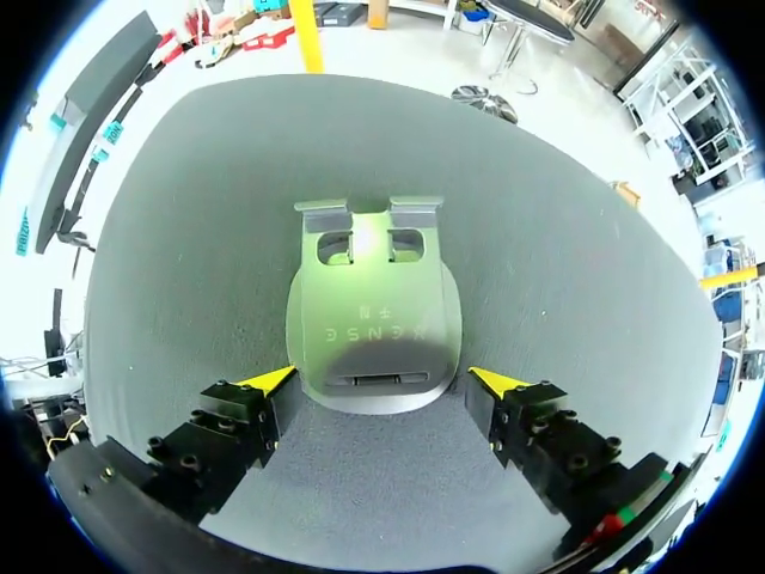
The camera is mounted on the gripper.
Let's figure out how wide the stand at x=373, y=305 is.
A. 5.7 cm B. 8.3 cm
B
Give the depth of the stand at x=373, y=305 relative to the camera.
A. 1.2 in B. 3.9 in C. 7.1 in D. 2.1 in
B
